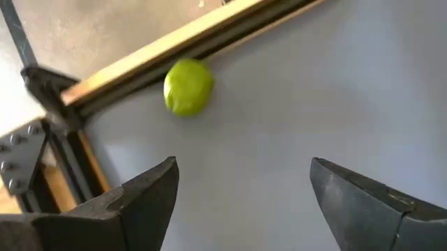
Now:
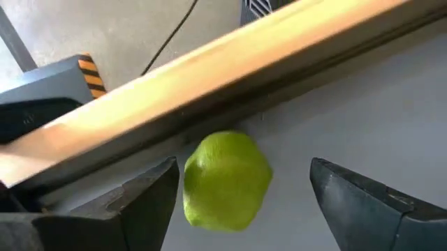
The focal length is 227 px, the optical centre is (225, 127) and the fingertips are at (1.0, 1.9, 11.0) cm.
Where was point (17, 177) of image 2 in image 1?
[71, 99]
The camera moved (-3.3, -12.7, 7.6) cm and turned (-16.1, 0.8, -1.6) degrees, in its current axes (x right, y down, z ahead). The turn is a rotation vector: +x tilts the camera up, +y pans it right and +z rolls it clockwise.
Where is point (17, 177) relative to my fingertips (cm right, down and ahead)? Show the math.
Same point in image 1: (71, 99)
Lens distortion: small
With the camera's turn undone = (71, 99) rotated by (16.1, -0.8, 1.6) degrees = (55, 24)
Parallax in y = 24 - 177 = -153 px
Pixels from centre = 24 - 127 = -103 px
Depth = (focal length * move down - pixels from centre * move ahead) / parallax = (227 * (-12.7) - (-103) * 7.6) / (-153) = (-2882.9 - (-782.8)) / (-153) = -2100.1 / (-153) = 13.7 cm
Right of the camera: about -12.8 cm
Down from the camera: about 3.0 cm
From the fingertips = (right, down, depth) - fingertips = (-12.8, 3.0, 13.7) - (1.0, 1.9, 11.0) = (-13.8, 1.1, 2.7) cm
Between the fingers? no
